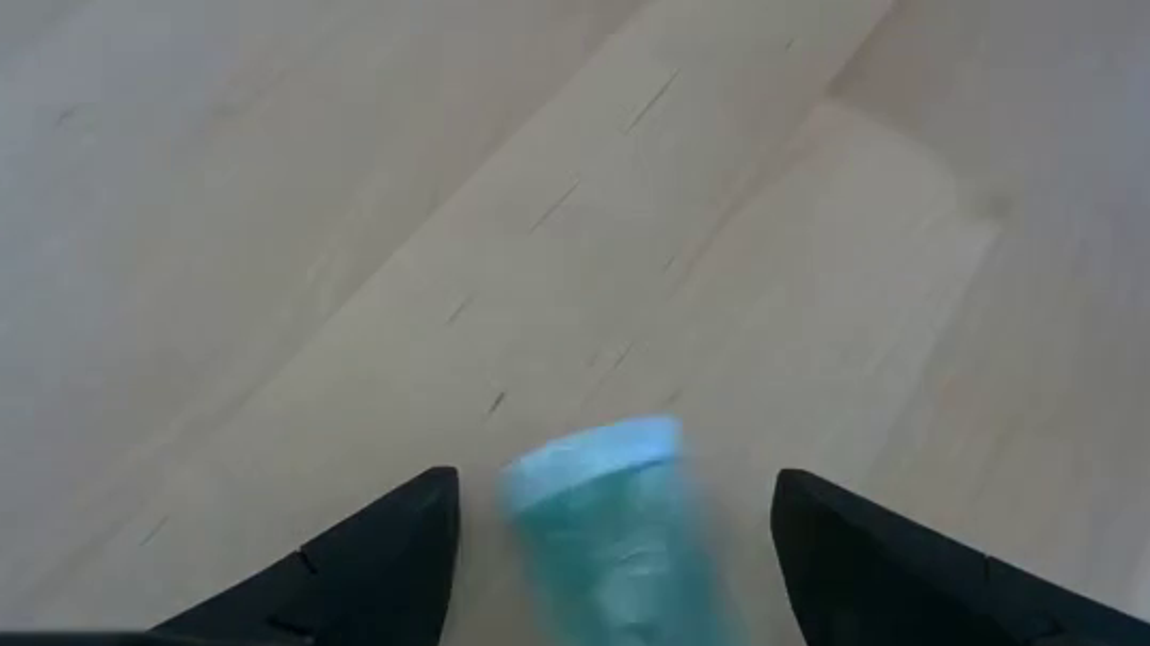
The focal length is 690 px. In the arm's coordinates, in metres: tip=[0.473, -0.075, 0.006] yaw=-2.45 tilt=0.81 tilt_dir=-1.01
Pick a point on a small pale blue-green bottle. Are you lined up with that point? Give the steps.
Small pale blue-green bottle: at (600, 508)
Going straight down, the gripper lands at: (616, 510)
Error right in the image ≈ -0.002 m
Error up in the image ≈ 0.001 m
Image right, in the arm's axes = (cos(yaw), sin(yaw)) = (cos(-2.45), sin(-2.45)) = (-0.770, -0.638)
Image up, in the arm's axes = (-sin(yaw), cos(yaw)) = (0.638, -0.770)
Move = error right × image right + error up × image up = -0.002 × (-0.770, -0.638) + 0.001 × (0.638, -0.770) = (0.002, 0.001) m
Goal = tip + move = (0.473, -0.075) + (0.002, 0.001) = (0.475, -0.074) m
Length of the move = √(0.002² + 0.001²) = 0.002 m
Lined up (within 0.02 m)? 0.002 < 0.02, so yes
